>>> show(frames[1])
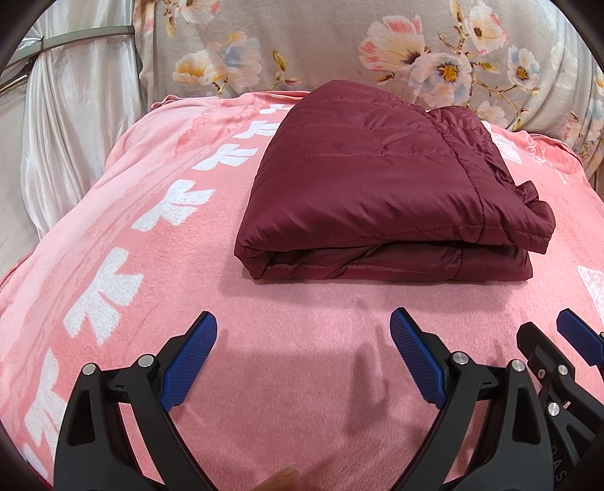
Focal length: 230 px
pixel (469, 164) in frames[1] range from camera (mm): 123
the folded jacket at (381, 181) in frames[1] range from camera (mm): 117
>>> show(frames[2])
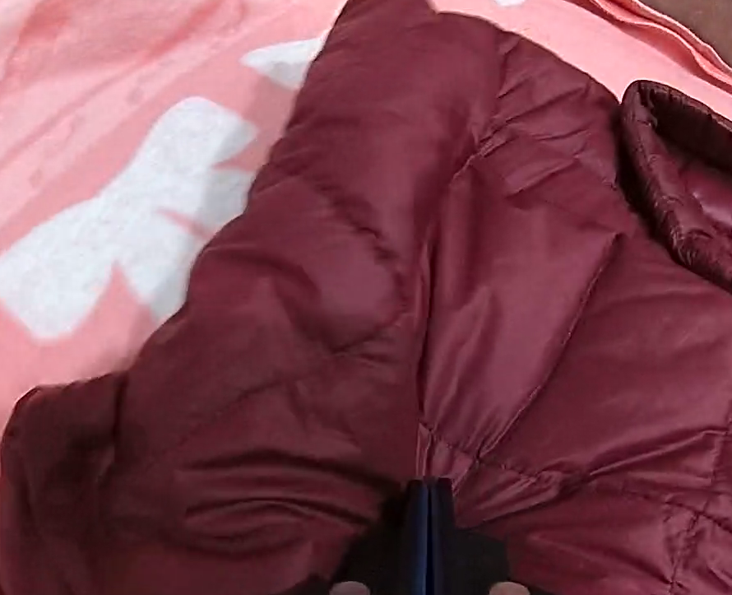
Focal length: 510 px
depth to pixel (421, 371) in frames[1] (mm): 72
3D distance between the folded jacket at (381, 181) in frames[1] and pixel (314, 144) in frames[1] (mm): 62
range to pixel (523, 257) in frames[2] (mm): 145
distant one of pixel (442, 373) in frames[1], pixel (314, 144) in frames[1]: pixel (314, 144) in frames[1]
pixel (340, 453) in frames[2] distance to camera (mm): 102
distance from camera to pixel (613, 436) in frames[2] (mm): 116
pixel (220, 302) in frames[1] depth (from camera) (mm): 155
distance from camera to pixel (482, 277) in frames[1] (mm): 135
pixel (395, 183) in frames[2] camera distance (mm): 132
